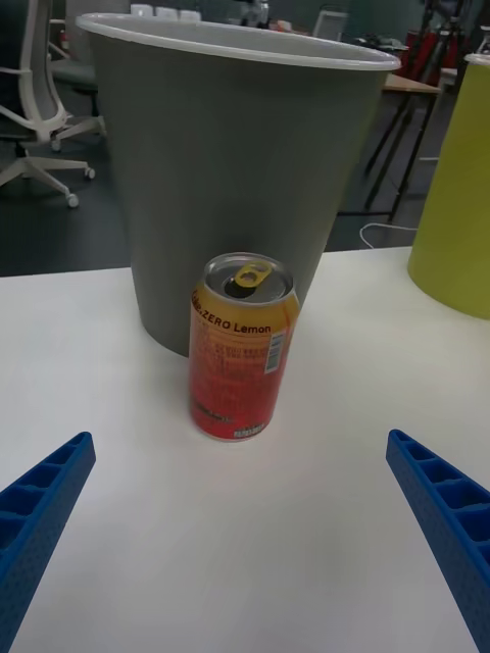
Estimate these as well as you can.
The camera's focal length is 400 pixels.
(1) Longest side of the can at (241, 347) — how long in mm?
Solution: 129mm.
(2) What's the actual width across the can at (241, 347) in mm?
Solution: 62mm.
(3) The can at (241, 347) — depth in mm?
Solution: 225mm.
